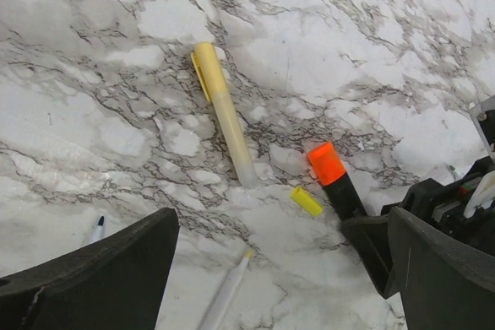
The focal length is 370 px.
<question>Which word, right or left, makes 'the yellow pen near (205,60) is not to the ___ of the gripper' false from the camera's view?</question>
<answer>Left</answer>
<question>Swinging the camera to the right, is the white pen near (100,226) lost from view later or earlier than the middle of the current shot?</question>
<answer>Earlier</answer>
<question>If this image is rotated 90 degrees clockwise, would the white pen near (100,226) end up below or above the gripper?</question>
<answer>Above</answer>
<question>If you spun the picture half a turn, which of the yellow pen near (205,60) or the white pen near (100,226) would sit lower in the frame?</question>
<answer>The yellow pen</answer>
